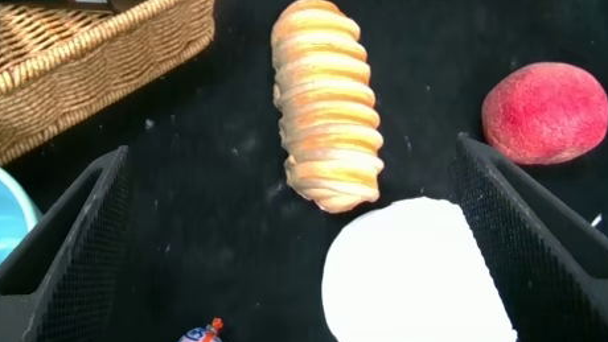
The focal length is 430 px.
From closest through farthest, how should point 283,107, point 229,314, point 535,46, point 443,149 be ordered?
point 229,314 < point 283,107 < point 443,149 < point 535,46

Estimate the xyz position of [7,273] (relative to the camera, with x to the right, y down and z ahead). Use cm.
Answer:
(-5.4, 1.9, 7.1)

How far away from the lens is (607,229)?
12.84 inches

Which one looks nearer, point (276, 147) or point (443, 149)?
point (276, 147)

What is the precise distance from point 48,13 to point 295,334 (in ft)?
0.84

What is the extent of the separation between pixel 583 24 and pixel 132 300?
1.410ft

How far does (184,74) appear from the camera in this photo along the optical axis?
280 millimetres

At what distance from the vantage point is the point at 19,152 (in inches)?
9.00

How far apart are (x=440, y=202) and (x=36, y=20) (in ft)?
0.94

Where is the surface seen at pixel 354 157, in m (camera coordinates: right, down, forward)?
(0.028, -0.007, 0.244)

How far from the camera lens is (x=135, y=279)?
0.23 meters

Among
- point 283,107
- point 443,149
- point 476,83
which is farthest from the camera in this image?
point 476,83

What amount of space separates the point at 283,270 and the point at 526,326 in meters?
0.17

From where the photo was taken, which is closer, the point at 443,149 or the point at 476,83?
the point at 443,149

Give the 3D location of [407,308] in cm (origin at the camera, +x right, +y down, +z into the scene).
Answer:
(6.0, 8.0, 25.6)

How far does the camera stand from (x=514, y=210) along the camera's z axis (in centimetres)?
9.5

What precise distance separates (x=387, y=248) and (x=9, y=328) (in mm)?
226

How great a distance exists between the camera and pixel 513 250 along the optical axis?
9.6cm

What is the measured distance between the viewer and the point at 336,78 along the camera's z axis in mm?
260

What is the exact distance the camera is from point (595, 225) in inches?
12.76

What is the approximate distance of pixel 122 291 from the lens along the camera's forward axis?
224mm

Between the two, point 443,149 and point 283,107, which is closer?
point 283,107

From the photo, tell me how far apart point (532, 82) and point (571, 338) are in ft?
0.77
